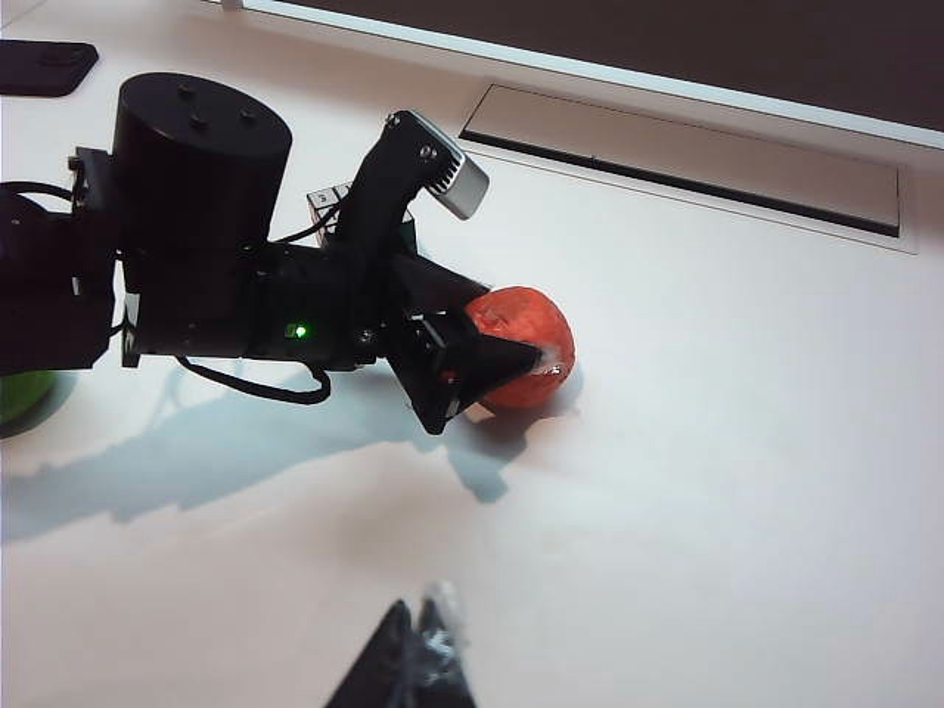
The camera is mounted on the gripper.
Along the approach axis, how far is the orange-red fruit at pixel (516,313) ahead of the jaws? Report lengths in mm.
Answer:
276 mm
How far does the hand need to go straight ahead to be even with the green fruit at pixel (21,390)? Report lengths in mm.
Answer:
254 mm
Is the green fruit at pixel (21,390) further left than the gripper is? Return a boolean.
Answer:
True
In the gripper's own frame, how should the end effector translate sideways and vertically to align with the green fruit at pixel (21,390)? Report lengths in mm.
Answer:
Left 263 mm, then down 141 mm
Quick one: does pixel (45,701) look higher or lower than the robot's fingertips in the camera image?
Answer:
Lower
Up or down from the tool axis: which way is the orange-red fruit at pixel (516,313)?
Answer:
Down
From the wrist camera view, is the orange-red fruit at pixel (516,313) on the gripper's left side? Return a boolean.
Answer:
False
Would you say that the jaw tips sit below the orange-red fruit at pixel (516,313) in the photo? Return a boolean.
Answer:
True
